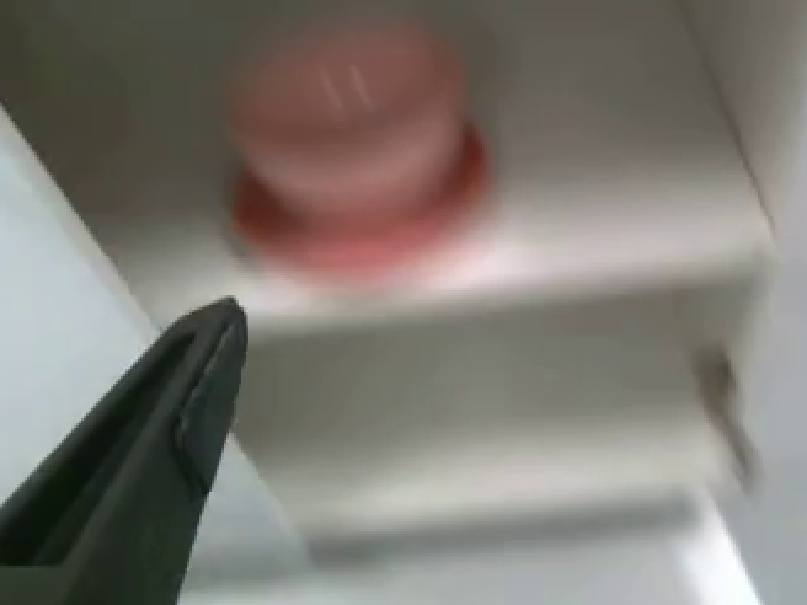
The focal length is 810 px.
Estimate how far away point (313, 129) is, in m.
0.50
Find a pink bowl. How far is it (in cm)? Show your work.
Position in the image: (343, 109)
Opposite edges: (232, 124), (461, 124)
Size in the image = 461 - 232 = 229 px
Actual size ~ 13.6 cm
Depth = focal length * actual size / size in the image = 810 * 13.6 / 229 = 48.1 cm
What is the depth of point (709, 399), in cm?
60.5
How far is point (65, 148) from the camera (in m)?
0.58
